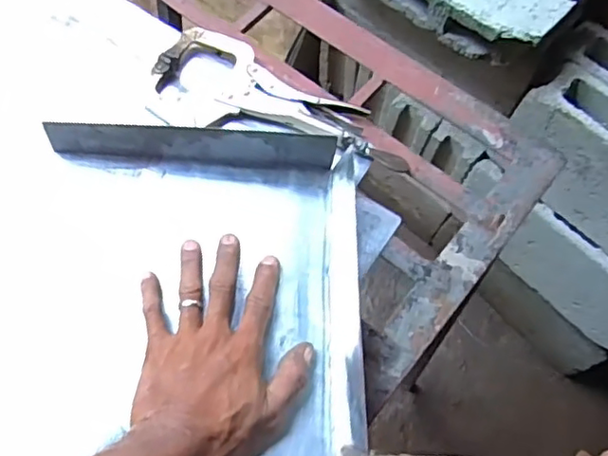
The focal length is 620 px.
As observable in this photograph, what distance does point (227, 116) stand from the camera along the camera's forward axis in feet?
1.918

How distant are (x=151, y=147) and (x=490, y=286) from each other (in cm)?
99.4

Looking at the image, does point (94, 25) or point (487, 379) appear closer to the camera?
point (94, 25)

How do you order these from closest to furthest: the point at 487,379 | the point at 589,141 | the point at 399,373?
the point at 399,373 < the point at 589,141 < the point at 487,379

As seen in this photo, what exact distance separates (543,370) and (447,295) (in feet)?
3.285

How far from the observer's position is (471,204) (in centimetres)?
57.2

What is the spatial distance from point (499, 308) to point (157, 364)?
1.088 meters

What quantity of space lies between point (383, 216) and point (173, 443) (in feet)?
0.865

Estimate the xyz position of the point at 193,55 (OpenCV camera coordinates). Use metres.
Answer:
(-0.112, -0.172, 0.614)

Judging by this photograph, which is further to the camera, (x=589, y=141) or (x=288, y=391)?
(x=589, y=141)

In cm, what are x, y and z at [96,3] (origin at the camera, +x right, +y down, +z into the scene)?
(-22.2, -23.9, 64.6)

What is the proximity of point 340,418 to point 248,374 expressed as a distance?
7.9cm

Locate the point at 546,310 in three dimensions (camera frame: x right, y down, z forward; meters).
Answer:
(0.477, 0.164, 1.270)

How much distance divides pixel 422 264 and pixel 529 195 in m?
0.128

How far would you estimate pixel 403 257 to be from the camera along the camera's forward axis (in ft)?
1.788

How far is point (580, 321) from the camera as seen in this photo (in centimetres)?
121.2

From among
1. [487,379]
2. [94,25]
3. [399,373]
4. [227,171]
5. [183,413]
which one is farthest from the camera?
[487,379]

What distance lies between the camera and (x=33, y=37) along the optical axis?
612 millimetres

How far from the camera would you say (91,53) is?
2.052 feet

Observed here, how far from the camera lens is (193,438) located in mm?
422

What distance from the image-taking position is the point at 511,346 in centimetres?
141.5

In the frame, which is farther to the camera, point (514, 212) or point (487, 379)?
point (487, 379)

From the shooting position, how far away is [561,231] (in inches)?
43.35
